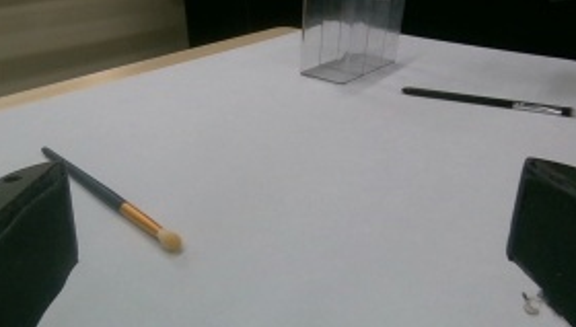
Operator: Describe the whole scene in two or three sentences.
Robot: A white surface holds a brush with a pale, rounded tip on the left, a slim black brush-like tool on the right and a clear plastic container towards the back. Two dark gripper fingers show at the left and right edges. A small bit of debris lies near the lower right corner.
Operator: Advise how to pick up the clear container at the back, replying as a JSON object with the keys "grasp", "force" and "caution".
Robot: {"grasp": "close the fingers on two opposite side walls", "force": "gentle", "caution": "the thin-looking clear walls may flex or crack, and may be hard to see"}
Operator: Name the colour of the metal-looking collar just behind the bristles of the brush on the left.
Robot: Gold or copper
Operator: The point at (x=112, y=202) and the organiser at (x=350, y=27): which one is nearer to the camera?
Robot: point at (x=112, y=202)
